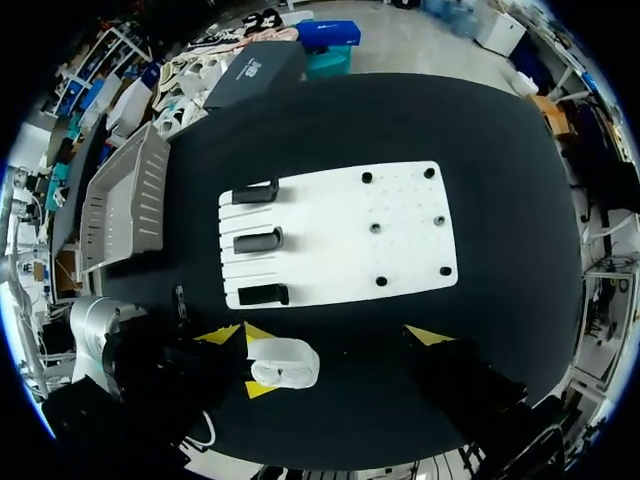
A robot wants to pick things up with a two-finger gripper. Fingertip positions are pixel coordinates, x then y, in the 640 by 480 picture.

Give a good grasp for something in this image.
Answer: [[266, 274], [271, 309]]

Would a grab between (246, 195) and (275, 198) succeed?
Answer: No

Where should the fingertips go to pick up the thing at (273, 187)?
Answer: [[259, 181], [261, 212]]

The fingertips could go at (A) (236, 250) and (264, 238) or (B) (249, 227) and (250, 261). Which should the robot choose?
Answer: B

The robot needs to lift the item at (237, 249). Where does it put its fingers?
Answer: [[262, 225], [266, 260]]

